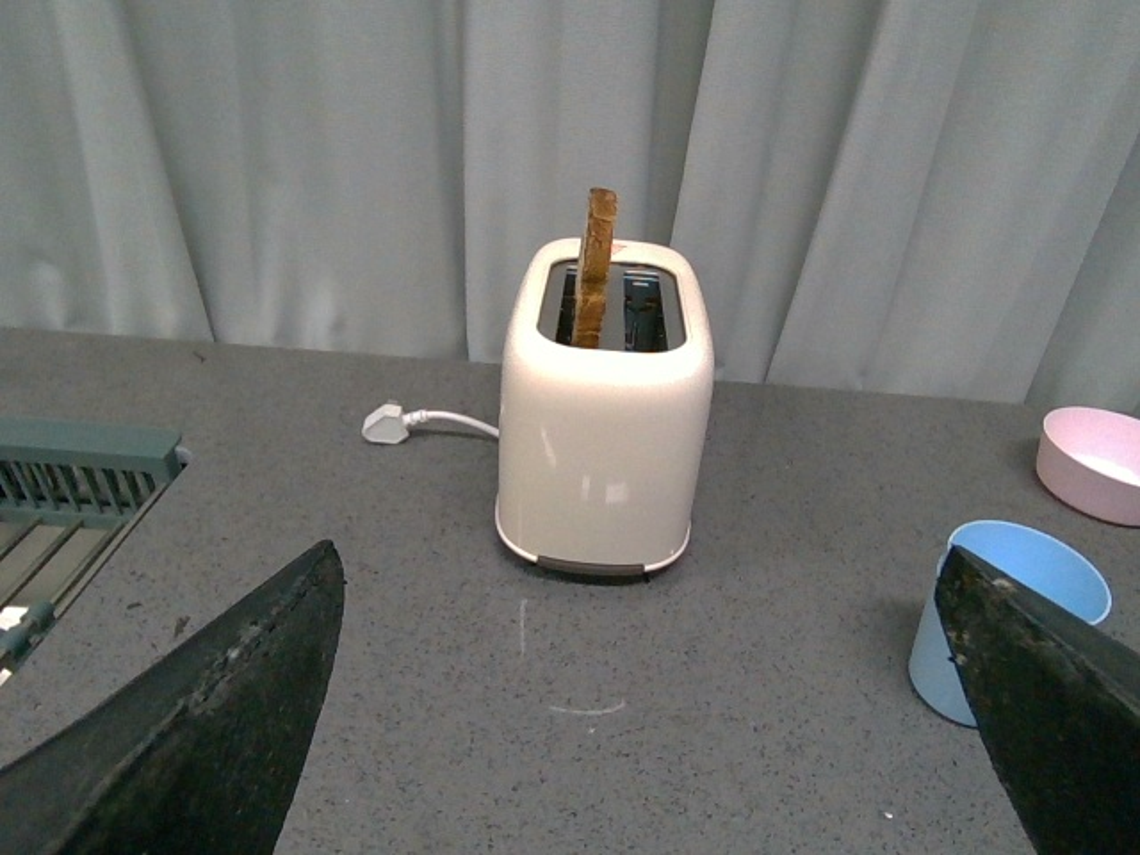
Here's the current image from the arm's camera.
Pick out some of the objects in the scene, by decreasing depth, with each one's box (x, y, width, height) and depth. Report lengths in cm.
1. pink cup: [1037, 406, 103, 121]; 63.2 cm
2. green dish rack: [0, 417, 182, 265]; 60.2 cm
3. white toaster: [495, 239, 219, 336]; 41.8 cm
4. light blue cup: [908, 520, 204, 207]; 40.2 cm

